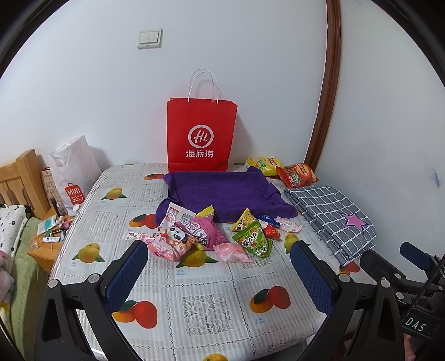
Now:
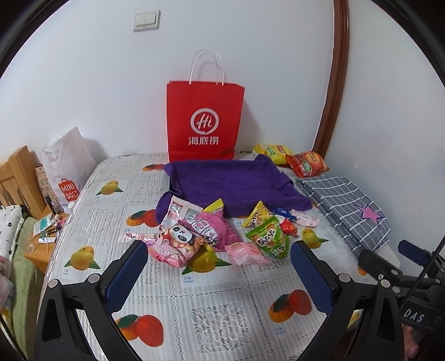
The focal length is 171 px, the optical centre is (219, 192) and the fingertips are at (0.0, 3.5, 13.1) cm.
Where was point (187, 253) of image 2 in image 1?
[181, 250]
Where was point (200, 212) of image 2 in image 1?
[193, 217]
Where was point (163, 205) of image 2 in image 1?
[162, 210]
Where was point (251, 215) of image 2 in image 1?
[239, 221]
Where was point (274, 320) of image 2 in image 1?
[254, 311]
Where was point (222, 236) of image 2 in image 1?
[211, 237]
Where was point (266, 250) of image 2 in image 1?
[250, 250]
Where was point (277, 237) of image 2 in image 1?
[259, 239]
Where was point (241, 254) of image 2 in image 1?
[226, 252]
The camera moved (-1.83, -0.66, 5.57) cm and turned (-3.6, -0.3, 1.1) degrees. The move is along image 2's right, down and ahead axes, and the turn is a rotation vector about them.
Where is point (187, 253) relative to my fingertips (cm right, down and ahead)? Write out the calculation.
Match in image 1: (181, 250)
Lens distortion: small
With the camera's turn undone = (181, 250) rotated by (3.6, 0.3, -1.1) degrees = (184, 239)
Disparity in y = 239 − 253 = -14 px
Pixels from centre = 239 − 192 = 47 px
Depth = (focal length × move down − pixels from centre × move ahead) / disparity = (171 × (-0.66) − 47 × 5.57) / (-14) = (-112.86 − 261.79) / (-14) = -374.65 / (-14) = 26.8 cm
Right of the camera ≈ -5.2 cm
Down from the camera ≈ 10.1 cm
From the fingertips = (right, down, depth) − fingertips = (-5.2, 10.1, 26.8) − (0.0, 3.5, 13.1) = (-5.2, 6.6, 13.7) cm
Between the fingers? no
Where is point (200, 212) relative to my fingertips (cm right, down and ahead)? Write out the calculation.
Match in image 1: (193, 217)
Lens distortion: small
With the camera's turn undone = (193, 217) rotated by (3.6, 0.3, -1.1) degrees = (194, 207)
Disparity in x = 194 − 200 = -6 px, too small to triangulate
Estimated depth ≈ 34.3 cm
Right of the camera = (x − centre x) × depth / focal length = (200 − 219) × 34.3 / 171 = -3.8 cm
Down from the camera = (y − centre y) × depth / focal length = (212 − 192) × 34.3 / 171 = 4.0 cm
From the fingertips = (right, down, depth) − fingertips = (-3.8, 4.0, 34.3) − (0.0, 3.5, 13.1) = (-3.8, 0.5, 21.2) cm
Between the fingers? no
